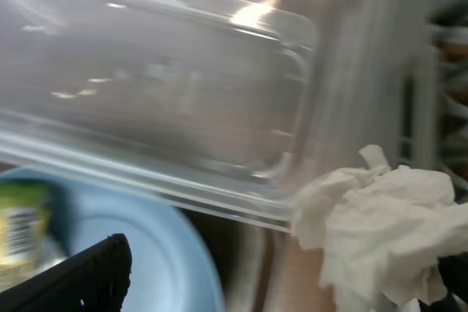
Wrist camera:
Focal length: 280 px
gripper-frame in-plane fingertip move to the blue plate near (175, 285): 0.07 m left; 0.11 m down.
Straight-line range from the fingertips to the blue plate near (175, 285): 0.15 m.
